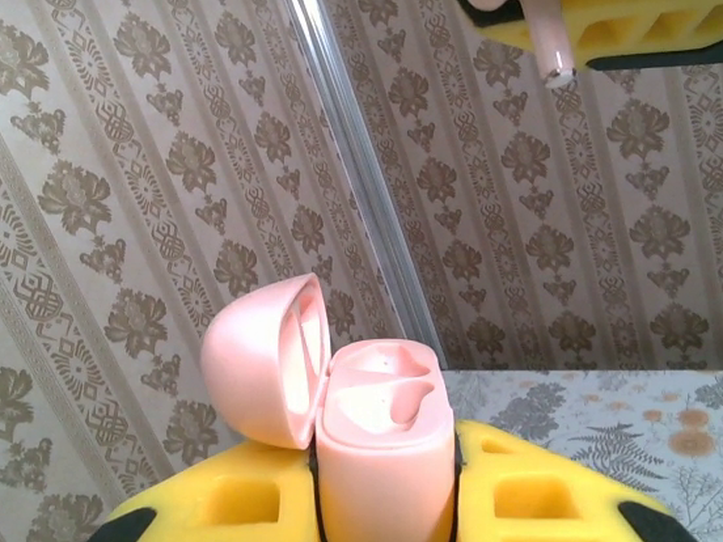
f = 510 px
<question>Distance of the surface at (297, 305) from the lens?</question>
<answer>It's 8.4 cm away.</answer>
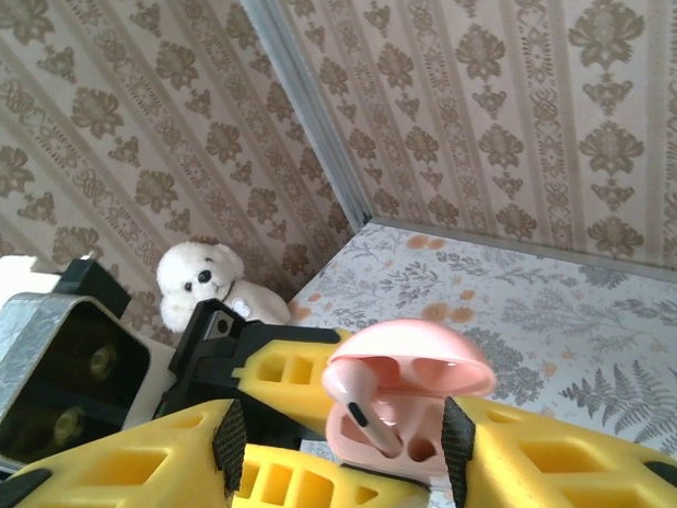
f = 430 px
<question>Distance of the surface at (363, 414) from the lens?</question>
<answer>It's 11.4 cm away.</answer>
